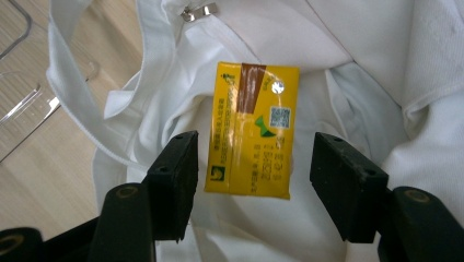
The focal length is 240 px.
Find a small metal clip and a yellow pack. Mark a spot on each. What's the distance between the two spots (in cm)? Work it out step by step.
Small metal clip: pixel (190, 14), depth ≈ 21.2 cm
Yellow pack: pixel (248, 171), depth ≈ 10.9 cm
Difference in the image plane ≈ 13.1 cm
Depth difference = 21.2 − 10.9 = 10.3 cm
Distance = √(difference in the image plane² + depth difference²) = √(13.1² + 10.3²) = 16.7 cm
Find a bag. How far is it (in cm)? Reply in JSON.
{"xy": [374, 50], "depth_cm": 17.2}
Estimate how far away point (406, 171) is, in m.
0.136
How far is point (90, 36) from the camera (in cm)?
22.9
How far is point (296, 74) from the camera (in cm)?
11.4
